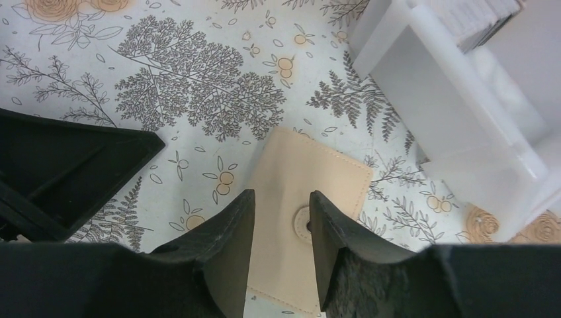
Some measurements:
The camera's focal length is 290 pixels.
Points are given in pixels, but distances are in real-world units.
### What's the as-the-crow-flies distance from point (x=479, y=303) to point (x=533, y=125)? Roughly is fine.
Estimated: 263 mm.

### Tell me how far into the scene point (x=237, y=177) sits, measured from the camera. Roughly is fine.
About 200 mm.

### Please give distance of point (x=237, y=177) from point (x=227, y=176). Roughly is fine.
They're about 7 mm apart.

